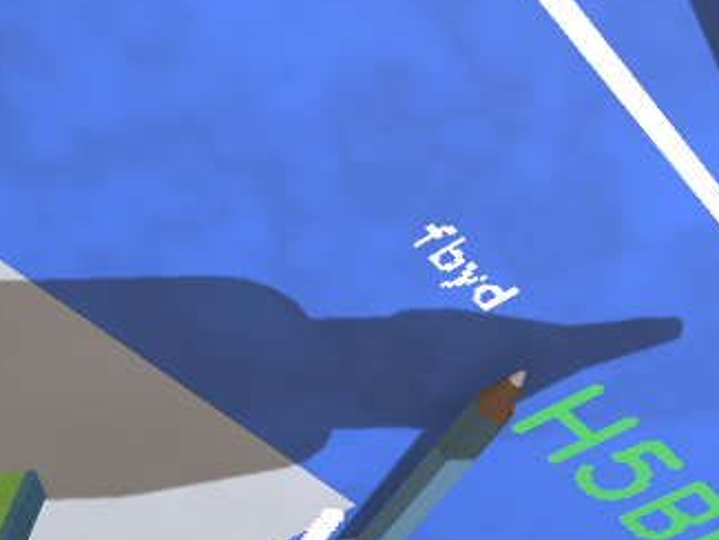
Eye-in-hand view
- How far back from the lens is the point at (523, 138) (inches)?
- 5 inches
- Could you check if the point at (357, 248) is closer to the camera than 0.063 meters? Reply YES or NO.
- NO
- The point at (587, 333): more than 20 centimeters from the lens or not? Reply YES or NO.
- NO
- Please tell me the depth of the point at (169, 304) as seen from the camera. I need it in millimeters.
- 153 millimeters
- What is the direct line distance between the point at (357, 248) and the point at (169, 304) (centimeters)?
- 3 centimeters
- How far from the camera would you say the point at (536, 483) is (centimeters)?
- 18 centimeters
